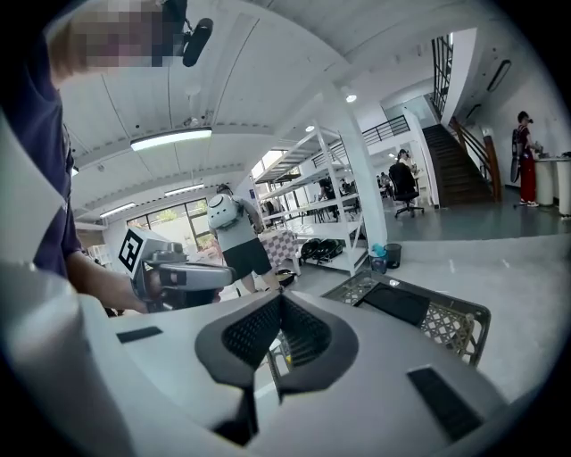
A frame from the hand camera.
1. Compute the depth of the spot at pixel (197, 152) in camera coordinates. I need it in cm. Use a full sentence.
From where the picture was taken, the spot at pixel (197, 152) is about 253 cm away.
2. What's the distance to the spot at pixel (372, 189) from the camera position in cm? Use a full sentence.
Seen from the camera, the spot at pixel (372, 189) lies at a depth of 146 cm.
3. Is the spot at pixel (227, 126) less than 400 cm from the camera? Reply YES or NO.
YES
4. does the spot at pixel (213, 112) exceed 100 cm in distance from the camera
Reply YES or NO.
YES
5. Say whether the spot at pixel (302, 273) is located less than 170 cm from the camera that shot this. Reply YES or NO.
NO
6. How far away does the spot at pixel (390, 219) sit from the point where this was shot in cm? Use a full sentence.
The distance between the lens and the spot at pixel (390, 219) is 240 cm.
7. What is the Euclidean distance between the spot at pixel (175, 152) and the spot at pixel (227, 126) in cm? Use a full sentence.
Measured in 3D, the distance from the spot at pixel (175, 152) to the spot at pixel (227, 126) is 127 cm.
